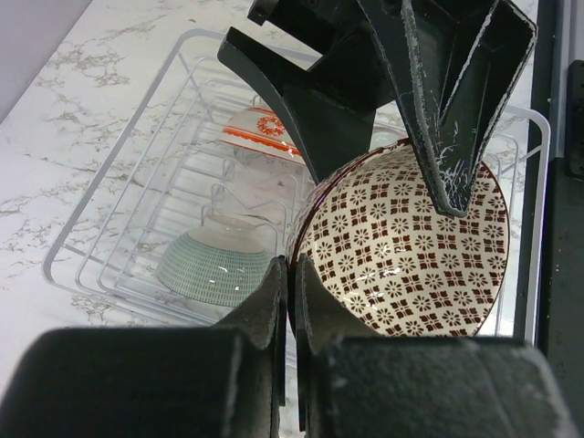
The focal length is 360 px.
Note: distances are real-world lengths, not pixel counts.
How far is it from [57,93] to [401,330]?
56.8 cm

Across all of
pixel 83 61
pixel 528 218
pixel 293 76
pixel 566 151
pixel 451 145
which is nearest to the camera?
pixel 451 145

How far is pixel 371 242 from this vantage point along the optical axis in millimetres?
189

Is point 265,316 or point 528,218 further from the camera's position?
point 528,218

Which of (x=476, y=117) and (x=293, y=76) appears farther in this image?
(x=293, y=76)

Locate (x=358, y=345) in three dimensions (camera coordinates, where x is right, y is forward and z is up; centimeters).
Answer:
(0.6, 3.4, -1.2)

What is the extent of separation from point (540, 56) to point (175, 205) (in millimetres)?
578

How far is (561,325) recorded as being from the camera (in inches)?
15.22

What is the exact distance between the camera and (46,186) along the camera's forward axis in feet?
1.488

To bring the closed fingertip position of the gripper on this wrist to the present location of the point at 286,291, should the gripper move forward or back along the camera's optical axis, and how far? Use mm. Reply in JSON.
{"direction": "back", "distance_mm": 46}

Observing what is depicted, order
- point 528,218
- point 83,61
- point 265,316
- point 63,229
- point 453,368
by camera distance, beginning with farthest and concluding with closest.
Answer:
point 83,61, point 528,218, point 63,229, point 265,316, point 453,368

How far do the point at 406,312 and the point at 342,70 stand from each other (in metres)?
0.129

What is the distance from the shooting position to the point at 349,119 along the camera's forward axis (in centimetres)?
19.1

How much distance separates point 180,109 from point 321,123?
372mm

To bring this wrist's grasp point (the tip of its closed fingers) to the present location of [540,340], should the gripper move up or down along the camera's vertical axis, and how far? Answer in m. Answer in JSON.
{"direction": "down", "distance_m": 0.112}

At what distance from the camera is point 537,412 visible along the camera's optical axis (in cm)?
3.0

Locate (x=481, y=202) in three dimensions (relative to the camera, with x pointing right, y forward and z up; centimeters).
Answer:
(8.9, 17.3, 0.9)

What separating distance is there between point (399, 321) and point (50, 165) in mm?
486

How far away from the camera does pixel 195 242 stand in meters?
0.303

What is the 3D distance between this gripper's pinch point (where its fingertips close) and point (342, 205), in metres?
0.044

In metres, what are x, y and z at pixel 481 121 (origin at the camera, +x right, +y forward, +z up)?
(0.073, 0.141, 0.039)

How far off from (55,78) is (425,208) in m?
0.576

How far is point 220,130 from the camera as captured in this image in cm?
48.3

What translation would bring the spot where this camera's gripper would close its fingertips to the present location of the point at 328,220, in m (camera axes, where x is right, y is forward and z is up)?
(0.016, 0.025, 0.019)

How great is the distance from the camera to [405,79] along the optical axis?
13.6 cm

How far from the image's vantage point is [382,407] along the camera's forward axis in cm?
3.0

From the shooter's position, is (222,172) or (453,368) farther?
(222,172)
